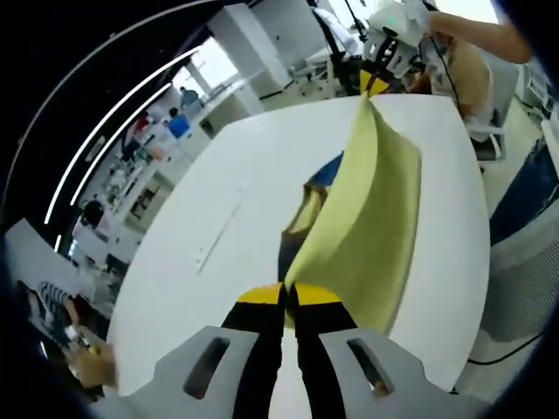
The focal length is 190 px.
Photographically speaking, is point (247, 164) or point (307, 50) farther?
point (307, 50)

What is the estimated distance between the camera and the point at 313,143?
1.642ft

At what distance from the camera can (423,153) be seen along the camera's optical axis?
12.13 inches

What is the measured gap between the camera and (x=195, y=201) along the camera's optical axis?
644 mm

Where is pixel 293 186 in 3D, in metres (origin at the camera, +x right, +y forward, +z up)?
(0.014, 0.435, 0.046)

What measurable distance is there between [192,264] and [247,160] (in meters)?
0.385

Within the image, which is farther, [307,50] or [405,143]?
[307,50]

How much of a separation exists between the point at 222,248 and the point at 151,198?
487.2 cm

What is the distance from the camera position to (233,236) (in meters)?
0.430

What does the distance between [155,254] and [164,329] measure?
1.121 feet

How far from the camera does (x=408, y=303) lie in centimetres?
18.8

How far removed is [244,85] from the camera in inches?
101.94

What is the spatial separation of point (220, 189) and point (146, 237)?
1.818ft

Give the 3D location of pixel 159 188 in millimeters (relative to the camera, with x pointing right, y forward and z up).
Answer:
(-3291, 3954, 440)

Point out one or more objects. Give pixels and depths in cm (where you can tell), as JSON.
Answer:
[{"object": "white tabletop", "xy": [218, 262], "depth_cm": 40.1}, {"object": "garment", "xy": [371, 236]}]

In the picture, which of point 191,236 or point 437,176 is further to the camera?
point 191,236

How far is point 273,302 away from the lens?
0.086 meters

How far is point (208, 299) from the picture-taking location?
35.0 cm
